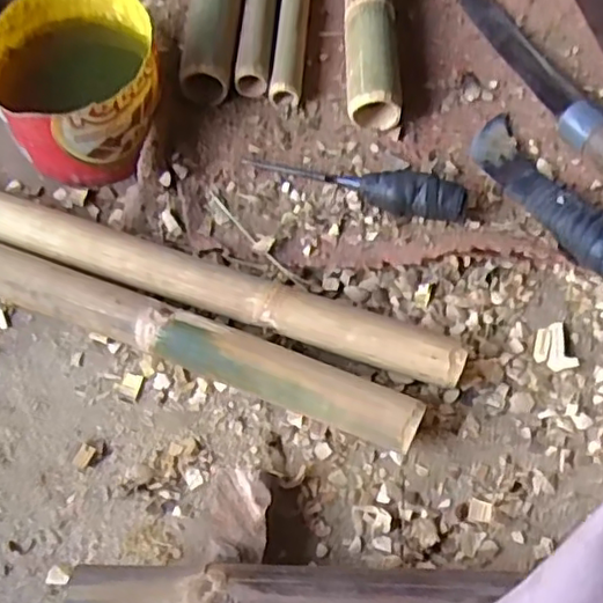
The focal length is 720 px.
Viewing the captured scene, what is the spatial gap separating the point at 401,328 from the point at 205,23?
0.348 meters

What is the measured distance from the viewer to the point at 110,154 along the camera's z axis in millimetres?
627

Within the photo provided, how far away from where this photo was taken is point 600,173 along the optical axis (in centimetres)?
63.1

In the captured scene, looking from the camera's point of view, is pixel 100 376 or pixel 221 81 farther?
pixel 221 81

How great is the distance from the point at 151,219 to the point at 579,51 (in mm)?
442

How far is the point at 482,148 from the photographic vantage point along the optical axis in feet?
2.159

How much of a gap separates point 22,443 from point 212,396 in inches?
5.81

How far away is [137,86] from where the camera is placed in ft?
1.974

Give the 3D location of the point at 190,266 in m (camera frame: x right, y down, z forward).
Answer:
(-0.088, -0.027, 0.570)

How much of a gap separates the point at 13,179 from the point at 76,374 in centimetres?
20.8

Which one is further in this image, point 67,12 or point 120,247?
point 67,12

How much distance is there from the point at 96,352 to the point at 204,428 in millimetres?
112

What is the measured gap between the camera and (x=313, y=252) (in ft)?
2.015

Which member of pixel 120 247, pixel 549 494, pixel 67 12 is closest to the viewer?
pixel 549 494

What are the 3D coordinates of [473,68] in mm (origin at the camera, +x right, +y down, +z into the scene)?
(167, -225, 701)

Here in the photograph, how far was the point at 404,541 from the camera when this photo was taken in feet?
1.652

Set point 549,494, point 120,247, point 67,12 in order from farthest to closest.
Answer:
1. point 67,12
2. point 120,247
3. point 549,494

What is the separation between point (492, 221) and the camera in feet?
2.065

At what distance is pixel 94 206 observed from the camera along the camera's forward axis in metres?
0.644

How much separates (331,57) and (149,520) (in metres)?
0.470

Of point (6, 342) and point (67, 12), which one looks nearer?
point (6, 342)

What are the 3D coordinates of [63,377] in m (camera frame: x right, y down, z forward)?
(-0.190, 0.061, 0.571)

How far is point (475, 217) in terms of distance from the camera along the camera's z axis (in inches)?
24.96
